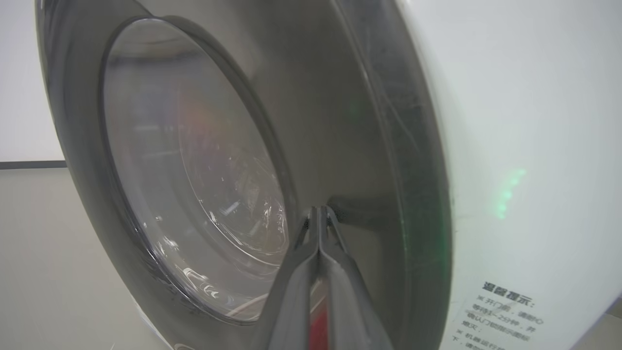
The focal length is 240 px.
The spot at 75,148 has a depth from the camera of 25.7 centimetres.
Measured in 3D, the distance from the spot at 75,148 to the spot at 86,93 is 7.3 centimetres.
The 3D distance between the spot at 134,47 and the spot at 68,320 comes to 75.5 centimetres.
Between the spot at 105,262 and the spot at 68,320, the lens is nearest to the spot at 68,320.
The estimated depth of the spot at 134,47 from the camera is 18.6 centimetres.
